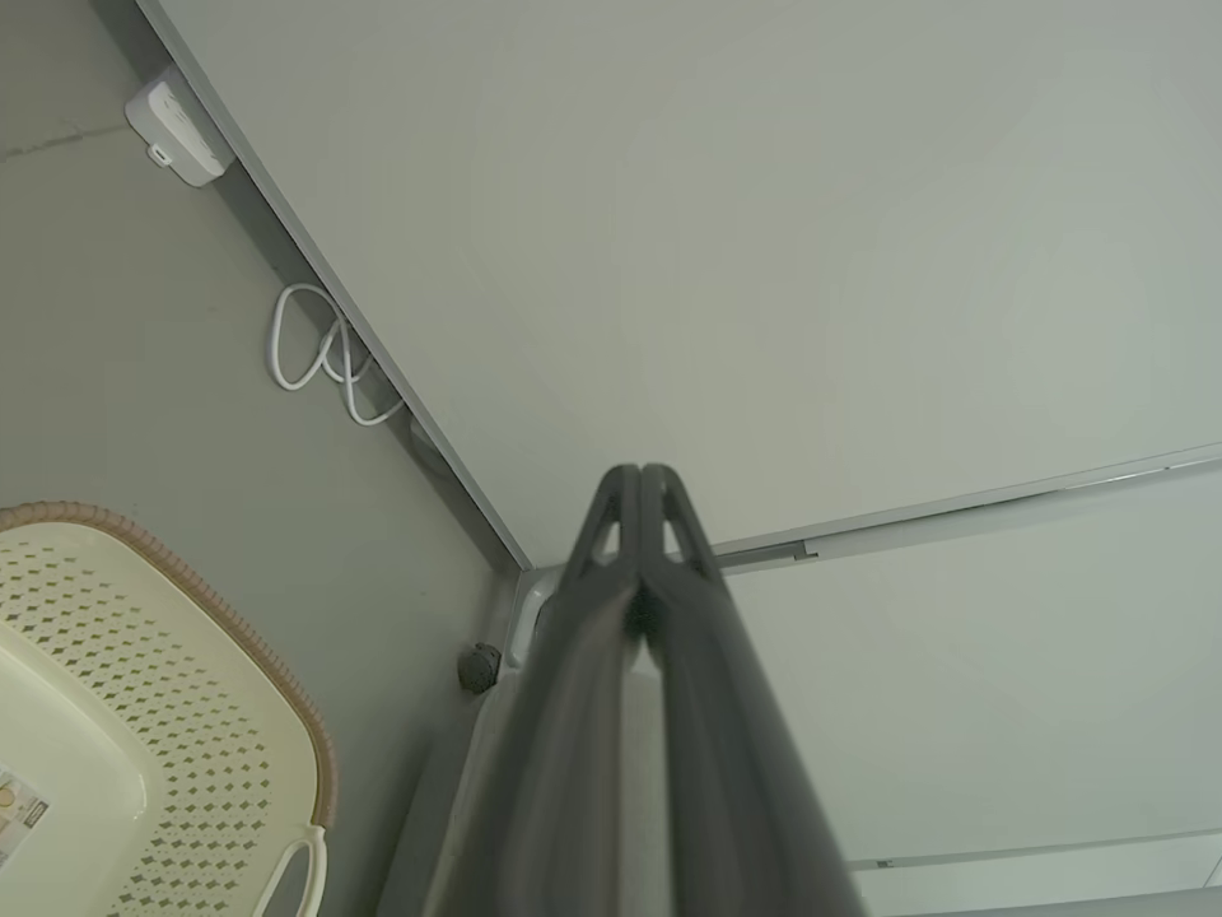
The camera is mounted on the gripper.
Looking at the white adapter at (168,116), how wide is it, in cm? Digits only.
6.9
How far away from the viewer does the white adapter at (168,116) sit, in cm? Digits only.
59.7
